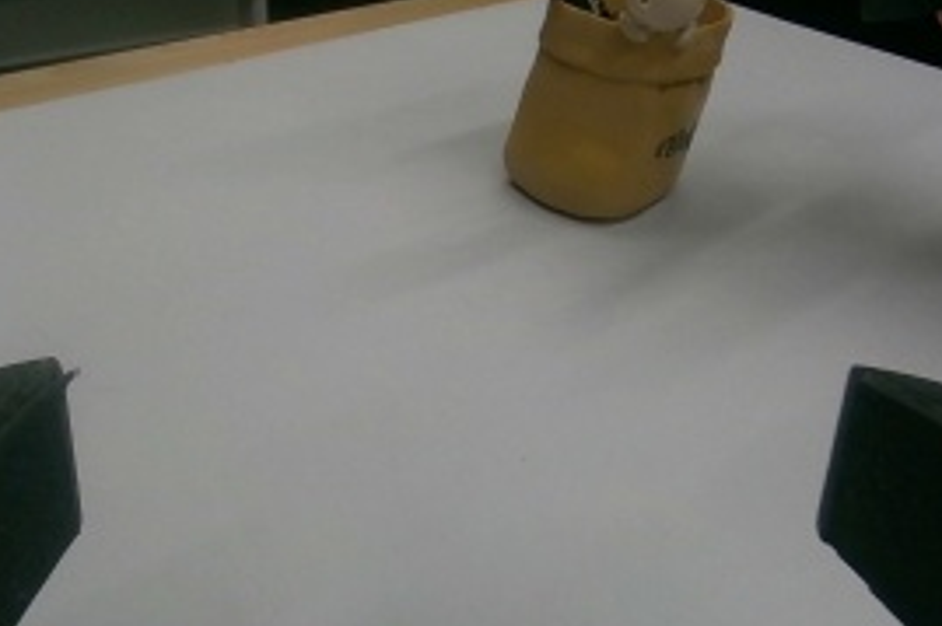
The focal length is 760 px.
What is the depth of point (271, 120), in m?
0.379
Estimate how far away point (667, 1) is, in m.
0.256
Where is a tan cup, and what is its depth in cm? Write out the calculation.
Location: (614, 89)
Endpoints: (532, 72), (696, 123)
Size in pixels = sqrt((696 - 532)**2 + (123 - 72)**2) = 172 px
Physical size ~ 6.9 cm
Depth = focal length * physical size / size in pixels = 760 * 6.9 / 172 = 30.5 cm
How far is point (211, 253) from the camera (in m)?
0.288
